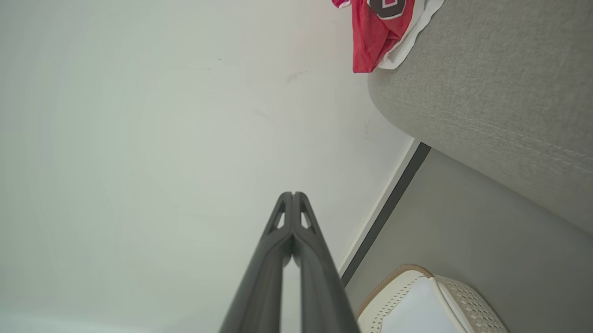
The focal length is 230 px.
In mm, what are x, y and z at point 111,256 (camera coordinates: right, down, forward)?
(-572, 223, 678)

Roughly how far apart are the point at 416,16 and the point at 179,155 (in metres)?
0.550

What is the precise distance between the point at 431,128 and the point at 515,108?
111 millimetres

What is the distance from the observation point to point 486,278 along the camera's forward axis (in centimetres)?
43.1

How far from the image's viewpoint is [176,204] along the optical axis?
2.057 ft

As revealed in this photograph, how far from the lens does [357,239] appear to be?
2.499 ft

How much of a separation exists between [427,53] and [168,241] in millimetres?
762

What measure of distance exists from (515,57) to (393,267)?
633mm

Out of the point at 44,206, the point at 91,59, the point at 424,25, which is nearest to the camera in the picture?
the point at 424,25

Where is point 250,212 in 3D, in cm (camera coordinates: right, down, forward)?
(-13.4, 8.4, 67.1)

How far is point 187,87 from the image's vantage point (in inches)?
19.60

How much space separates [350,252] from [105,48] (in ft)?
2.808

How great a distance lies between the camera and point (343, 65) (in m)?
0.517

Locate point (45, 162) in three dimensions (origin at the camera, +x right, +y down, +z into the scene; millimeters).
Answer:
(-621, -56, 525)

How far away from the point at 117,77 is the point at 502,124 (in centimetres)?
65.2

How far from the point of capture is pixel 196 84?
497mm

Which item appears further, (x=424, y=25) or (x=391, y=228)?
(x=391, y=228)

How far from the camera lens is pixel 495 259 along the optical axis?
424 millimetres

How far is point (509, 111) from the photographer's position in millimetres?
161

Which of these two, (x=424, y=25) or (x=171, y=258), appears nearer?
(x=424, y=25)

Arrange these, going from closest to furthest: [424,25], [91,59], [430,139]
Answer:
1. [424,25]
2. [430,139]
3. [91,59]

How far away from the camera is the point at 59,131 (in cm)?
49.9
